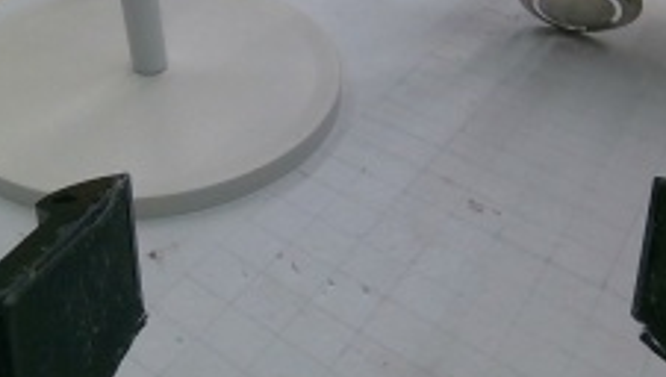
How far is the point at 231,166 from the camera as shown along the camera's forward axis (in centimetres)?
29.2

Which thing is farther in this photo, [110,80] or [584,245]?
[110,80]

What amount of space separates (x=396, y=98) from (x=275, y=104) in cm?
7.1

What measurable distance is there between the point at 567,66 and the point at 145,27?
25.0 centimetres

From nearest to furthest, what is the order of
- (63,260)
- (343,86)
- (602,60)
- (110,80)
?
(63,260)
(110,80)
(343,86)
(602,60)

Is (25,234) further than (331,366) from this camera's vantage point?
Yes

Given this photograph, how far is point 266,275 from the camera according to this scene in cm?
26.2

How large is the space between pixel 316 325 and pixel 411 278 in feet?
0.15

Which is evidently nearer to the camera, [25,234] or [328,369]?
[328,369]

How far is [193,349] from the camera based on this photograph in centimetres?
23.5

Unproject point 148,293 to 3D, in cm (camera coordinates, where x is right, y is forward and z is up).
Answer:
(-7.3, 25.2, -4.1)

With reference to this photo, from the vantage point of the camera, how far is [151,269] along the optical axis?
260mm

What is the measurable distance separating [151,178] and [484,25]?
9.92 inches

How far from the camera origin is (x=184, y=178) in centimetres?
28.5

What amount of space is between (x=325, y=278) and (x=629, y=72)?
25.1 cm

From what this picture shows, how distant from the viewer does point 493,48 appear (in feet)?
1.32

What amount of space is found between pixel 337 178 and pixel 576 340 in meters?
0.13

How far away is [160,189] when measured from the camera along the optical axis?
279 millimetres

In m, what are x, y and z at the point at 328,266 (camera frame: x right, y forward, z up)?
(-0.002, 0.267, -0.032)

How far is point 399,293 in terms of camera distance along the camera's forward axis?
260 mm

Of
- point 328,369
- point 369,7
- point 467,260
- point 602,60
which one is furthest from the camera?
point 369,7

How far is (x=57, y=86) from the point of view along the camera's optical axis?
33.0 centimetres

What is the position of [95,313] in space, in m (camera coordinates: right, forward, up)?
(-0.031, 0.083, -0.016)
